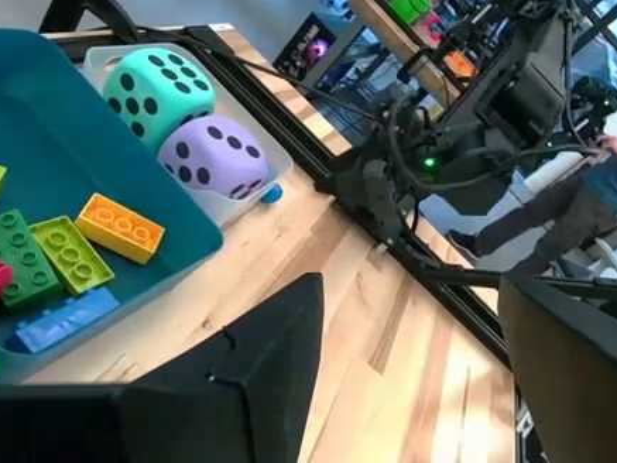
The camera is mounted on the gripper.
**Question:** For someone behind the camera facing the same way, is the cyan die at pixel (156, 91) on their right-hand side?
**Answer:** no

**Question:** If the right half of the photo were blacked out, could you still see the part of the blue tray at pixel (92, 139)?
**Answer:** yes

**Question:** To keep a napkin apart from the blue tray at pixel (92, 139), which side of the photo, right or left, should it be placed on?
**Answer:** right

